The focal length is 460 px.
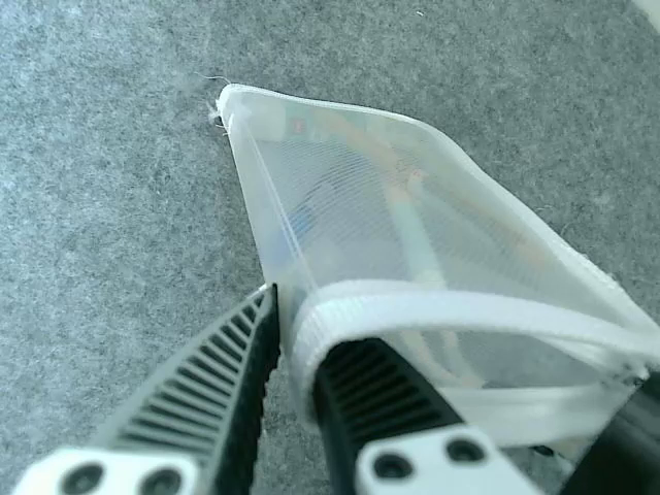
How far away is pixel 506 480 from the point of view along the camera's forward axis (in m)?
0.069

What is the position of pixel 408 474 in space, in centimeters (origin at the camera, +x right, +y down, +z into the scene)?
(1.2, 3.4, 7.2)

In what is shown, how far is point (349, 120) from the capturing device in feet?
0.895

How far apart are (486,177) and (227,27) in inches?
6.90

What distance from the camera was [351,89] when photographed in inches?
10.85

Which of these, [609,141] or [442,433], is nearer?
[442,433]

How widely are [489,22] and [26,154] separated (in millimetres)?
280

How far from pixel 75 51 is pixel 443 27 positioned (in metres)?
0.212

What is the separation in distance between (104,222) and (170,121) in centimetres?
6.5

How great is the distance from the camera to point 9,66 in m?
0.242

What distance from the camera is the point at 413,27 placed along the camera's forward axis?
0.933 ft

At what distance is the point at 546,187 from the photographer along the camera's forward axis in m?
0.299

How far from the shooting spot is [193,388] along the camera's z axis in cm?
9.0

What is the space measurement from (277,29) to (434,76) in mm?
98

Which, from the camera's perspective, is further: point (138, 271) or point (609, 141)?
point (609, 141)

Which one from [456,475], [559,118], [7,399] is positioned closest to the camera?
[456,475]

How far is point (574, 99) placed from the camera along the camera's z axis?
30.5 centimetres

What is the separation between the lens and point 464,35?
291mm

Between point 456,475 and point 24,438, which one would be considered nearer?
point 456,475

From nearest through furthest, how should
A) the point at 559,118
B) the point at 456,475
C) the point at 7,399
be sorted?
1. the point at 456,475
2. the point at 7,399
3. the point at 559,118

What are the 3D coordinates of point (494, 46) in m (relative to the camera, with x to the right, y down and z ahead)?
(0.103, -0.131, 0.295)

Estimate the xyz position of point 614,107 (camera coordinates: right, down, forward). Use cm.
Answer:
(18.8, -9.7, 31.1)

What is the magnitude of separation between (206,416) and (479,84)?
0.895 feet
